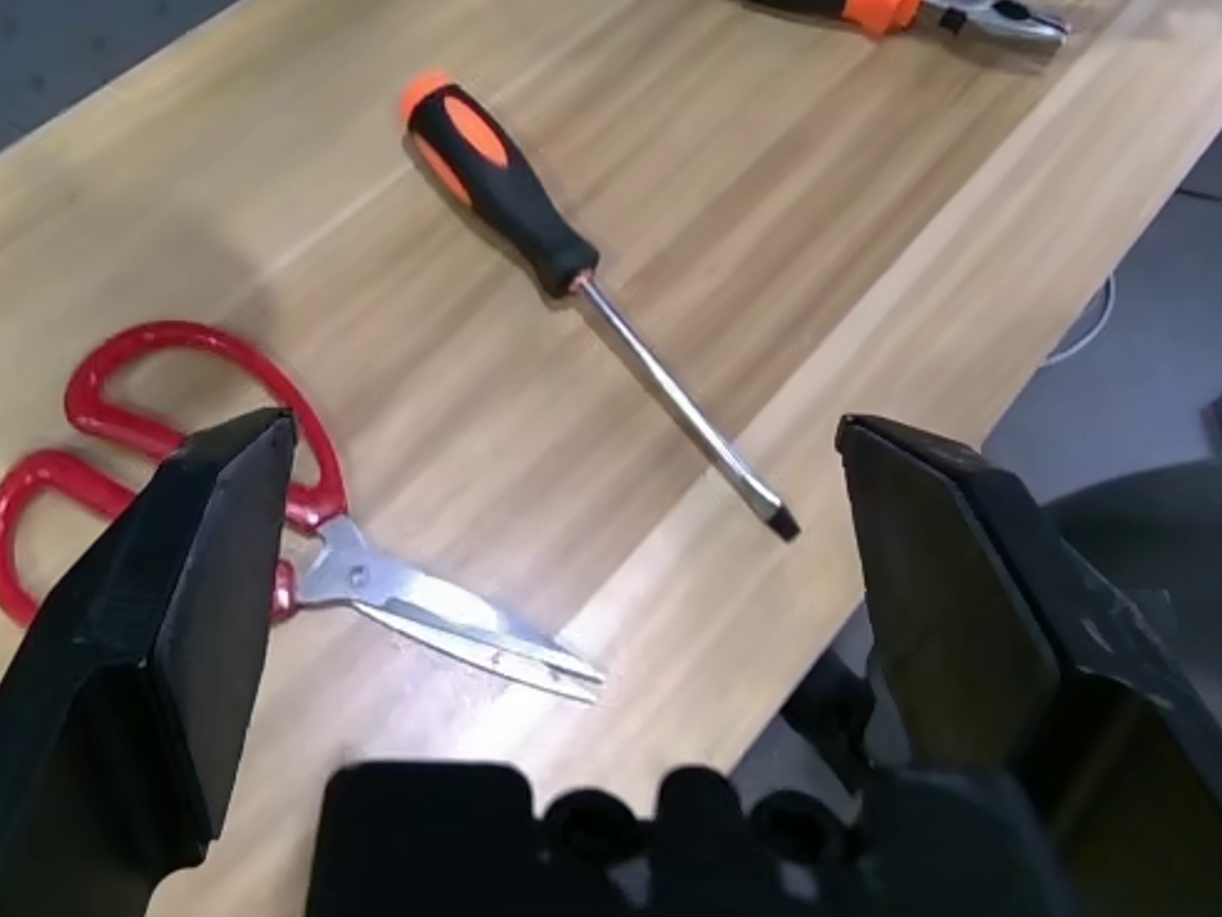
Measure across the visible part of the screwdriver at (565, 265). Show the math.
True span: about 18.5 cm
Opposite edges: (410, 84), (797, 535)
Apparent span = sqrt((797 - 410)^2 + (535 - 84)^2) = 594 px
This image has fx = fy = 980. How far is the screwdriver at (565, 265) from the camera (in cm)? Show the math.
Depth = focal length * true span / apparent span = 980 * 18.5 / 594 = 30.5 cm
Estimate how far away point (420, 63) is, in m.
0.341
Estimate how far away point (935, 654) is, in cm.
9.7
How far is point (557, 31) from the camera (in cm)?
35.0
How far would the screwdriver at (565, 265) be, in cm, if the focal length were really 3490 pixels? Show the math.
Depth = focal length * true span / apparent span = 3490 * 18.5 / 594 = 108.7 cm
